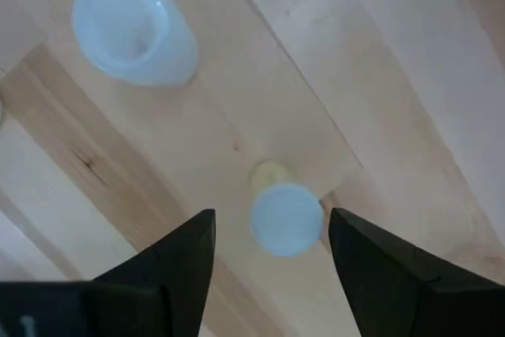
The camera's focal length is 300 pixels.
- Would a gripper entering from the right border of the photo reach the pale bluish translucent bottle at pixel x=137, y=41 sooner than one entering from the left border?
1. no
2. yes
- 1
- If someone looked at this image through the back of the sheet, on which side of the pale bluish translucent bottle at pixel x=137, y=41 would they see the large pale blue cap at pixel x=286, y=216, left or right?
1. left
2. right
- 1
